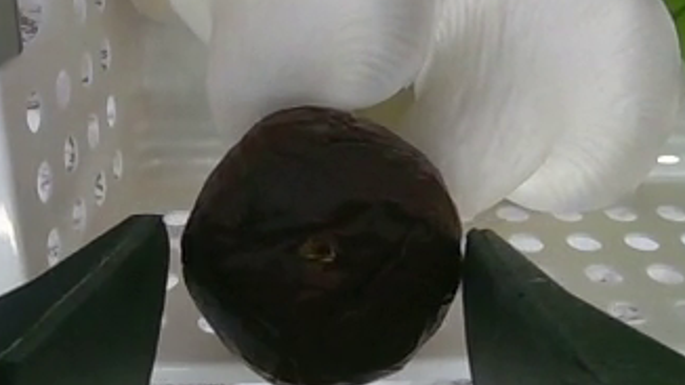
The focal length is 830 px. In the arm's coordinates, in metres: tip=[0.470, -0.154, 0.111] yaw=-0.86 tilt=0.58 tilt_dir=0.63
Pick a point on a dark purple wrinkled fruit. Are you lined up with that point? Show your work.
Dark purple wrinkled fruit: at (322, 234)
Spot straight below the gripper: (308, 248)
Error right in the image: about 0.003 m
Error up in the image: about 0.008 m
Image right, in the arm's axes = (cos(yaw), sin(yaw)) = (cos(-0.86), sin(-0.86)) = (0.652, -0.758)
Image up, in the arm's axes = (-sin(yaw), cos(yaw)) = (0.758, 0.652)
Move = error right * image right + error up * image up = 0.003 * (0.652, -0.758) + 0.008 * (0.758, 0.652) = (0.008, 0.003) m
Goal = tip + move = (0.470, -0.154) + (0.008, 0.003) = (0.478, -0.151) m
Distance to move = sqrt(0.008^2 + 0.003^2) = 0.009 m
Lined up (within 0.02 m)? 0.009 < 0.02, so yes
